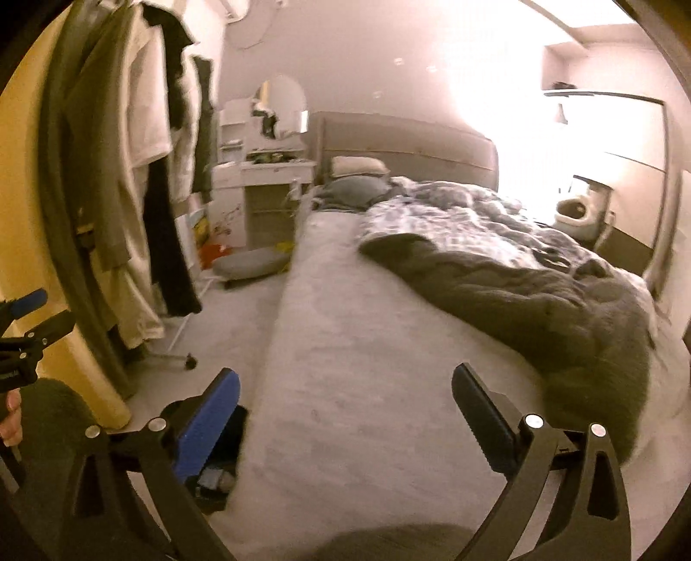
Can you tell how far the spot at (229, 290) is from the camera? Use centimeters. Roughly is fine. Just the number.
141
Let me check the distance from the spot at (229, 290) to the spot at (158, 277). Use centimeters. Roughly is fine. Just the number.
78
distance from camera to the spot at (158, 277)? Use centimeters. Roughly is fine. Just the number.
64
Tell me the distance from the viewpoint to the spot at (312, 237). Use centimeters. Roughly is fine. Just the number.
92
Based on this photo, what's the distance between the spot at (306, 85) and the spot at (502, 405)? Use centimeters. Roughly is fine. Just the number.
218
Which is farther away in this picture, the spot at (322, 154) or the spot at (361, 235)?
spot at (322, 154)
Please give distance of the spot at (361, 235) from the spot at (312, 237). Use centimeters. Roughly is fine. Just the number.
18
